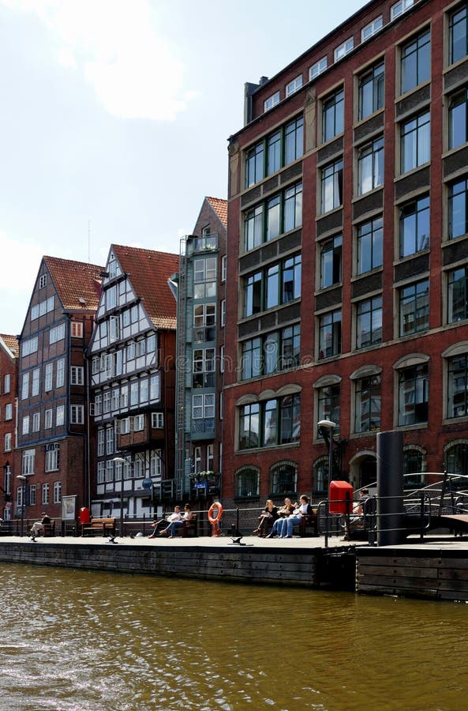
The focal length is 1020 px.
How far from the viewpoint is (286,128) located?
161 ft

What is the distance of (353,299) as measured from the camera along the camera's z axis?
42.1 metres

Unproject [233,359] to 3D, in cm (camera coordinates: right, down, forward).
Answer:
(-4, 22, 5122)

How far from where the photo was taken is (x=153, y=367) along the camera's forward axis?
6206 centimetres

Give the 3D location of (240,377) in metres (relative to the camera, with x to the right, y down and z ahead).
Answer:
(0.31, 1.07, 50.44)

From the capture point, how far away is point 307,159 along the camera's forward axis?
152ft

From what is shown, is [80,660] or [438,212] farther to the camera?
[438,212]

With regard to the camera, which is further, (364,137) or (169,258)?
(169,258)

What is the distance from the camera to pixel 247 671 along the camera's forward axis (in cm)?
1300

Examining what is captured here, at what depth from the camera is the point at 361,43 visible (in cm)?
4425

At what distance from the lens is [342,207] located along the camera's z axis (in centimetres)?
4350

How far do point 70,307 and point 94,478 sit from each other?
486 inches

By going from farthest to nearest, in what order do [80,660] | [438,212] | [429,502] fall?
[438,212]
[429,502]
[80,660]

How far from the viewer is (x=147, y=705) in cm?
1125

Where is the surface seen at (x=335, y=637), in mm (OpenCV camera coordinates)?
(1561, 4313, 15664)

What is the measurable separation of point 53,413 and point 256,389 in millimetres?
28308

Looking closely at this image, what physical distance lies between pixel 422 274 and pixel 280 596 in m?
19.2

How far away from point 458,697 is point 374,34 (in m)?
35.5

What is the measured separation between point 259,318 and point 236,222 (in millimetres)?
6009

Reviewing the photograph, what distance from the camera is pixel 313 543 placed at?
25328 mm

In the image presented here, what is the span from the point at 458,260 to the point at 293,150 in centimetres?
1429

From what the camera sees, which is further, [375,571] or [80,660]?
[375,571]

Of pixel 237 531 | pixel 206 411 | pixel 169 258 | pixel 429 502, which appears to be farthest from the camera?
pixel 169 258
